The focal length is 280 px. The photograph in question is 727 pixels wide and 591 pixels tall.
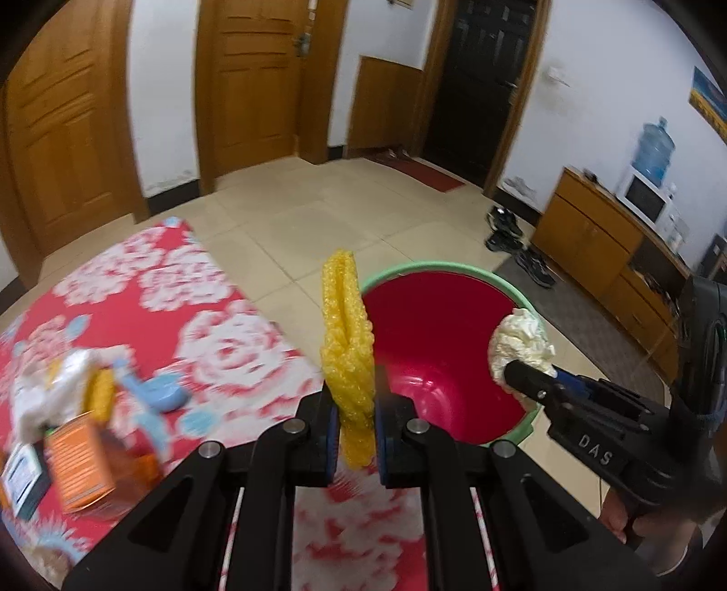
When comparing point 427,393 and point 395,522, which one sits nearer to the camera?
point 395,522

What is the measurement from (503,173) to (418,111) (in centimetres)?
94.4

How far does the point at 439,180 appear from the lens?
2.041 meters

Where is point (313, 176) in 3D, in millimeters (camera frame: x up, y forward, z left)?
(840, 1735, 313)

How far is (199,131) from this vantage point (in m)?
1.141

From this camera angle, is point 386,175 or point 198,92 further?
point 386,175

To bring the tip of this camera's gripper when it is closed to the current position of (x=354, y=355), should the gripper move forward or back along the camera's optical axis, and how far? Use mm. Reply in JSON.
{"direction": "back", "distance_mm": 35}

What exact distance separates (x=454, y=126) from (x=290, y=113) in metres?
1.402

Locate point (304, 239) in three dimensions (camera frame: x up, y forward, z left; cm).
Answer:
(28.0, 123.6, 25.5)

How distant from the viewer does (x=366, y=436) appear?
10.0 cm

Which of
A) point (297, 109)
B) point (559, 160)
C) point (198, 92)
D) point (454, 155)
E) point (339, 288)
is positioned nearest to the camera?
point (339, 288)

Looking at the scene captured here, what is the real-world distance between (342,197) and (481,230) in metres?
0.864

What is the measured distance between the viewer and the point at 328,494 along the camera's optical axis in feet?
0.463

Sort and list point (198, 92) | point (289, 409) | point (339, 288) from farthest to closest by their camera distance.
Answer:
point (198, 92)
point (289, 409)
point (339, 288)

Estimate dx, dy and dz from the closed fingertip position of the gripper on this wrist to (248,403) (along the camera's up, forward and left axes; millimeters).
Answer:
(-37, 44, 77)

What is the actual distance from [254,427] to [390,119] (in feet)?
8.113

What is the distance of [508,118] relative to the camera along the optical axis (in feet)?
5.119

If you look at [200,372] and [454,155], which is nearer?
[200,372]

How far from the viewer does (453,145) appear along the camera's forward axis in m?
2.134

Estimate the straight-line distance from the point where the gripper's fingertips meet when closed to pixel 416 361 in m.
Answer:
0.369

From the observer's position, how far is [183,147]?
44.75 inches

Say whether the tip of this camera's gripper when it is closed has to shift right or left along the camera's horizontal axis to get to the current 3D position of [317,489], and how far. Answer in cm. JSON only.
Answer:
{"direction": "left", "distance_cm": 2.6}

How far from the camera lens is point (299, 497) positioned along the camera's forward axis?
0.137m

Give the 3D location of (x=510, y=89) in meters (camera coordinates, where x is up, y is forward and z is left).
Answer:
(1.664, 1.481, -1.183)

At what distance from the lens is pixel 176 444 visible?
14.2 centimetres

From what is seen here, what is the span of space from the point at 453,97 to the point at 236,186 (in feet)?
6.376

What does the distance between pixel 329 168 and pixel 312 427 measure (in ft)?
6.726
